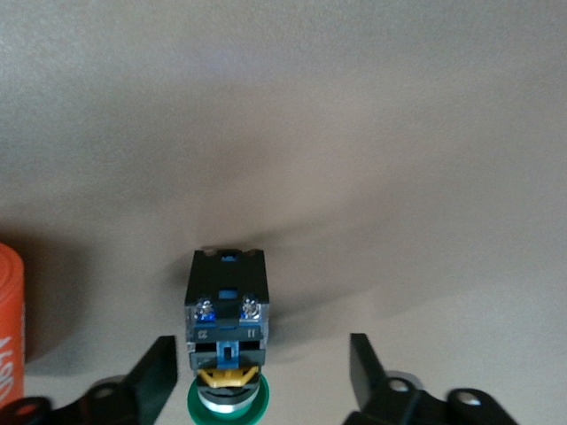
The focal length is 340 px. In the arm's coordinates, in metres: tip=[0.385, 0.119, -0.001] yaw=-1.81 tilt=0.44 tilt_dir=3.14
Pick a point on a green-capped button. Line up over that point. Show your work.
Green-capped button: pixel (228, 297)
Where the gripper would land: (263, 331)
Gap right in the picture ≈ -0.012 m
Gap up in the picture ≈ 0.051 m
Picture right, in the arm's axes = (cos(yaw), sin(yaw)) = (cos(-1.81), sin(-1.81)) = (-0.237, -0.972)
Picture up, in the arm's axes = (-sin(yaw), cos(yaw)) = (0.972, -0.237)
Move = gap right × picture right + gap up × picture up = -0.012 × (-0.237, -0.972) + 0.051 × (0.972, -0.237) = (0.052, 0.000) m
New position = tip + move = (0.385, 0.119) + (0.052, 0.000) = (0.437, 0.119) m
Length of the move = √(0.052² + 0.000²) = 0.052 m
Lined up to begin with (within 0.02 m)? 0.052 ≥ 0.02, so no
